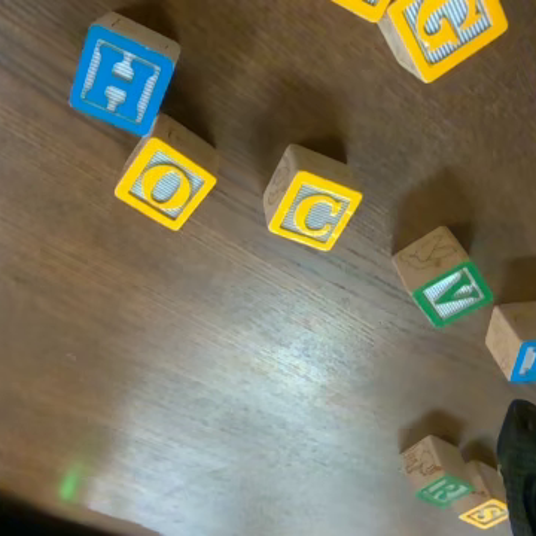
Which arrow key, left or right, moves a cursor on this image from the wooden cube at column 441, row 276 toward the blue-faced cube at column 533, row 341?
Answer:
right
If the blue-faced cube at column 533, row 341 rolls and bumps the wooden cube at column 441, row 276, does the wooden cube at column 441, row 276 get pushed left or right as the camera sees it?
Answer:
left
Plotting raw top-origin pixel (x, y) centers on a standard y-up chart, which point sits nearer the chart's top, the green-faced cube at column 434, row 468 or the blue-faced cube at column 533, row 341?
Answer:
the green-faced cube
